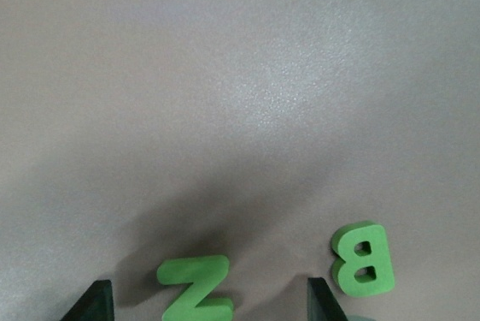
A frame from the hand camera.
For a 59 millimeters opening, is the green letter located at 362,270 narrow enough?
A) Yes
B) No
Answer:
A
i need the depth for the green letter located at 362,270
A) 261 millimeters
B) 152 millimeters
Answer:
B
